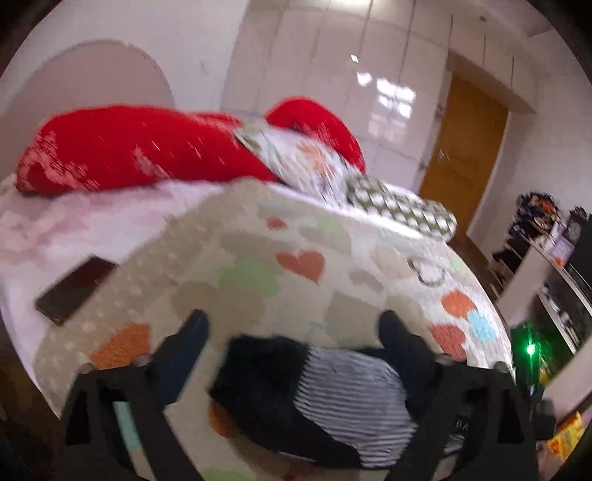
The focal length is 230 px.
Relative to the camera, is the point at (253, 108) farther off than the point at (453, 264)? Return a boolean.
true
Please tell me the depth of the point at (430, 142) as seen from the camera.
approx. 2.181 m
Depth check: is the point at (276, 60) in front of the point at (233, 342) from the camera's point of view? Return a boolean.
false
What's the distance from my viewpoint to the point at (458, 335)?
approx. 0.317 m
